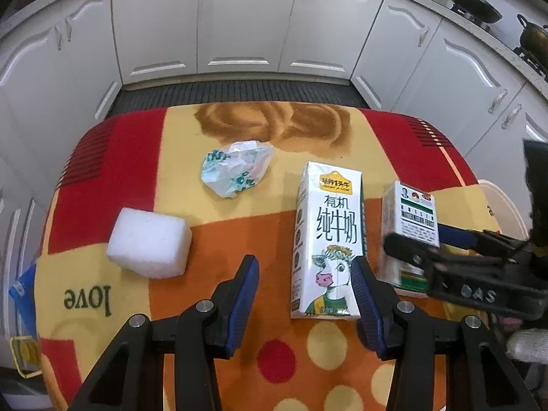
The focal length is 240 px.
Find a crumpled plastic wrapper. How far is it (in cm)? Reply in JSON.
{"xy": [236, 168], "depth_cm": 18.3}
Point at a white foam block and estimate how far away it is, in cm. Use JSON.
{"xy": [150, 243], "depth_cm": 13.3}
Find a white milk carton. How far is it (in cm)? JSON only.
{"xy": [331, 239], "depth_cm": 15.8}
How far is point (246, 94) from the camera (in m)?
1.124
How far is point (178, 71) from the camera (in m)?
1.003
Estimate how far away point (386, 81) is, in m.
1.045
